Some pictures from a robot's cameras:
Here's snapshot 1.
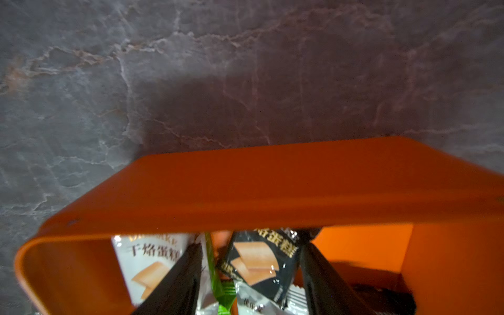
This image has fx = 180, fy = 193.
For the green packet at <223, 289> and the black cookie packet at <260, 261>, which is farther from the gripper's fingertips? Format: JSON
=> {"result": "green packet"}
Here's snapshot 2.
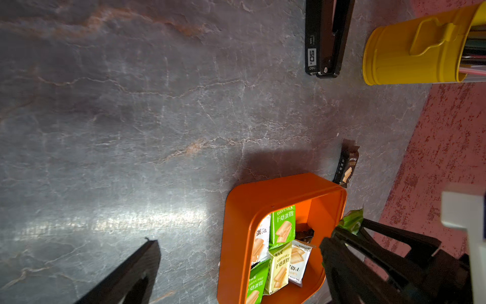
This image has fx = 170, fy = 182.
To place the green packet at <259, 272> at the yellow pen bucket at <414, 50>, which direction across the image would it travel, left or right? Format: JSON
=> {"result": "right"}
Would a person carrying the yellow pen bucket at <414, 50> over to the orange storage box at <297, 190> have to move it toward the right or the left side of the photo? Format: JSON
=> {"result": "left"}
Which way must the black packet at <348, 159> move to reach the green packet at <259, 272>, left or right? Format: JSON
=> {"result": "left"}
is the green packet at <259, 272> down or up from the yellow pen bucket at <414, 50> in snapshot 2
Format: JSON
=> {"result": "down"}
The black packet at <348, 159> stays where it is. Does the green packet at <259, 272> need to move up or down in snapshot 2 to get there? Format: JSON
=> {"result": "up"}
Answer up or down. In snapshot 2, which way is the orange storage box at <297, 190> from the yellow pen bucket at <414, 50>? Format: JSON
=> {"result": "down"}
